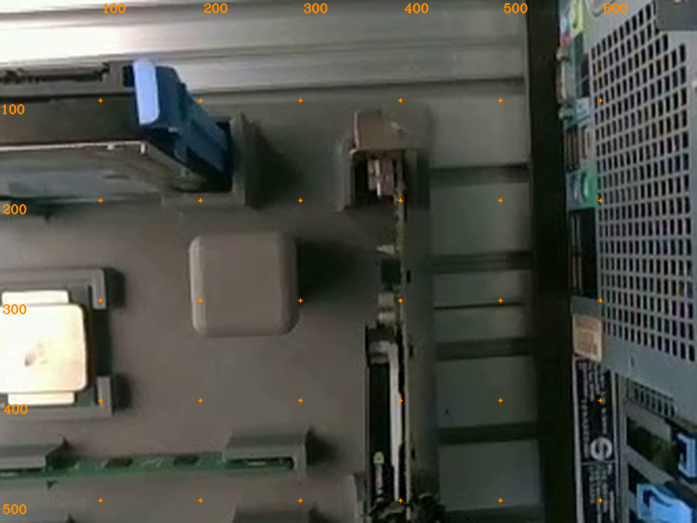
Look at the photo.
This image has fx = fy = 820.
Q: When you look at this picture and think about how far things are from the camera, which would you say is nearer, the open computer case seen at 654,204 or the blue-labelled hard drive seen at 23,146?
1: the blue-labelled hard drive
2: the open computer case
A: 1
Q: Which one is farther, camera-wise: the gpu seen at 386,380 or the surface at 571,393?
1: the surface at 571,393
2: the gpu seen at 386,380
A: 1
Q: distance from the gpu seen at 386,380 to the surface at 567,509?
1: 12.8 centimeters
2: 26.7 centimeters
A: 1
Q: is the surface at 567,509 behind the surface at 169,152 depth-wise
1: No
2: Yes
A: 2
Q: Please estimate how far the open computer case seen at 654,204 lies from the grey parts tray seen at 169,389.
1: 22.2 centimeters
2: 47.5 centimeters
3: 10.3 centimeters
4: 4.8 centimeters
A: 1
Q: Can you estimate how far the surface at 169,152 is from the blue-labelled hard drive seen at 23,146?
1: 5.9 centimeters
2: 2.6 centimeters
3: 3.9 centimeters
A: 3
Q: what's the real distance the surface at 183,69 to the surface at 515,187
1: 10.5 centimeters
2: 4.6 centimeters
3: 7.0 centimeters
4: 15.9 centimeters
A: 4
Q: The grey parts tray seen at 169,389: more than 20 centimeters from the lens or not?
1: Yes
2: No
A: 1
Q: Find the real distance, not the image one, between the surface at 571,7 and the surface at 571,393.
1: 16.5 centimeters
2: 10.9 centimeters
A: 1
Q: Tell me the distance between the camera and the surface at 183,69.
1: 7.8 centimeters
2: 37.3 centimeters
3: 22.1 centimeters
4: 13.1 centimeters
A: 2
